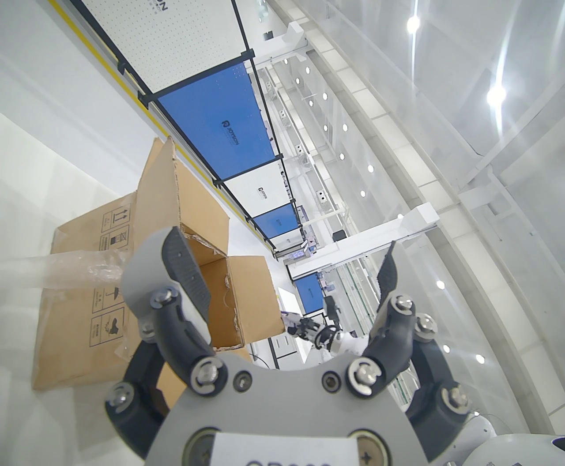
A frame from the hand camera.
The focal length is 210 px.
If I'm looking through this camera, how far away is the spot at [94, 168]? around 1.14 metres
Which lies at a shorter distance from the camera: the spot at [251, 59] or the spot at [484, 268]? the spot at [251, 59]
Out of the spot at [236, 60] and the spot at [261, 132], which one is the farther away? the spot at [261, 132]
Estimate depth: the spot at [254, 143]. around 2.95 metres
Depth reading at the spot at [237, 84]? around 2.19 metres
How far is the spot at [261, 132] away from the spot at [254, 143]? around 0.20 metres
